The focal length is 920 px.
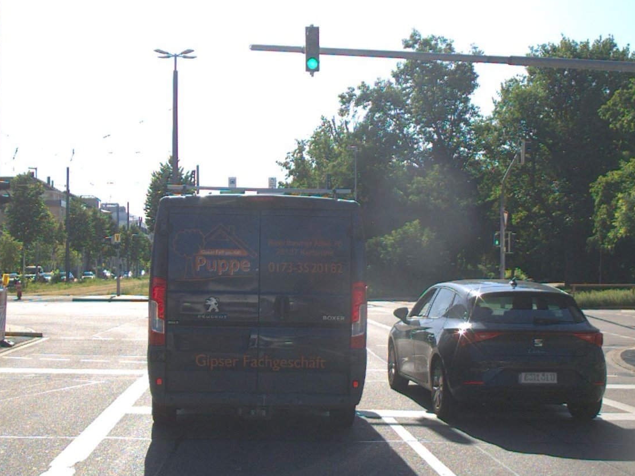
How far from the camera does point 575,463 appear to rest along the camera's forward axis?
7496 mm

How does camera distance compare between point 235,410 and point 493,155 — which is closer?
point 235,410

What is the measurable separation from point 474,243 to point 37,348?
161 feet

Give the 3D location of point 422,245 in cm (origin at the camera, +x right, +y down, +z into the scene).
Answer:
(595, 45, 5274)

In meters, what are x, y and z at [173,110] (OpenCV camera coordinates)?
(-7.59, -6.42, 48.54)

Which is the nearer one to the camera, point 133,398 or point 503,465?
point 503,465

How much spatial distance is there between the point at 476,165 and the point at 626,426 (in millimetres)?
62302

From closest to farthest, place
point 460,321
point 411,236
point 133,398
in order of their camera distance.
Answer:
point 460,321
point 133,398
point 411,236

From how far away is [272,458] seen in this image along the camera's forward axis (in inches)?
293

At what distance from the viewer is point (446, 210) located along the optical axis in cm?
5626

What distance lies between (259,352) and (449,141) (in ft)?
205

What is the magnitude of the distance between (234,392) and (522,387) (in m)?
2.92

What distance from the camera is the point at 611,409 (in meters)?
9.66

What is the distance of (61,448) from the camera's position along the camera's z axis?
7.65 m

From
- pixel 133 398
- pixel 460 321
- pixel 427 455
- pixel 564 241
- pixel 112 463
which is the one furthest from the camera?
pixel 564 241

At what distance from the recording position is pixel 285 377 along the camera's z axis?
8.15 metres

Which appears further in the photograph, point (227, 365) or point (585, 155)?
point (585, 155)

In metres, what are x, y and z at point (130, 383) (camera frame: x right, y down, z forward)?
(-2.55, 1.89, 12.41)

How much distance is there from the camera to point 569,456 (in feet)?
25.7

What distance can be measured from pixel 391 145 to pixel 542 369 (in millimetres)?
61146

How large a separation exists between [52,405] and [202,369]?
303 cm

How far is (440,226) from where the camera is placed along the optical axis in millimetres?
63569

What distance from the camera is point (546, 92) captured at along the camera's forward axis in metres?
70.3
